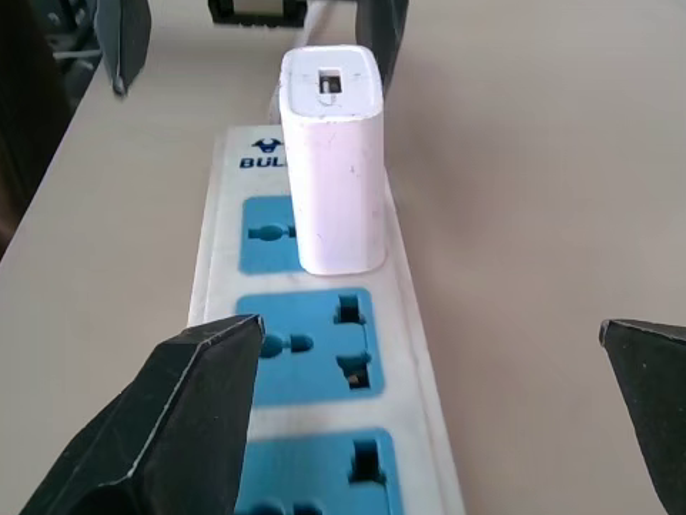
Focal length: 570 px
The span of the charger from edge to edge is 0.02 metres.
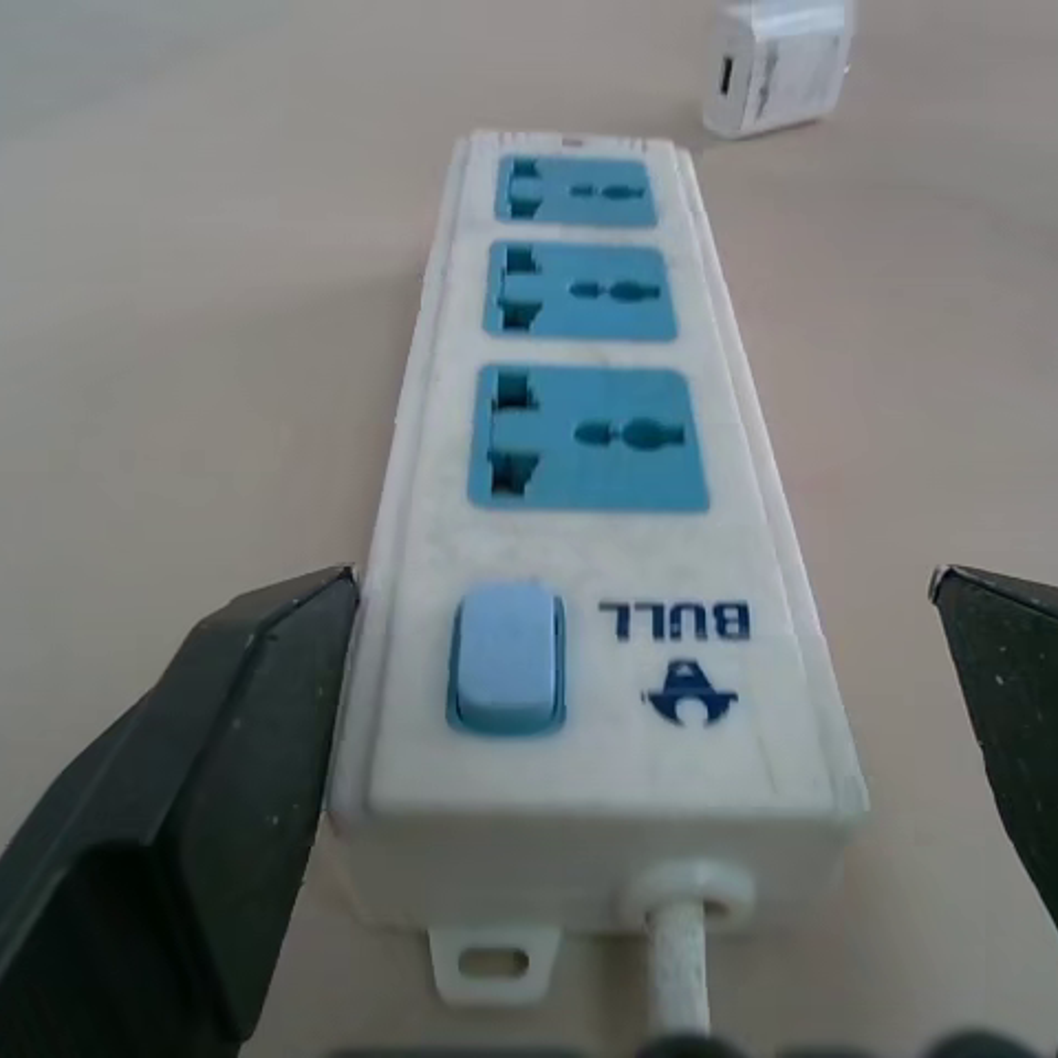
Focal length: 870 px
The span of the long white blue-socketed power strip from edge to edge is 0.06 metres.
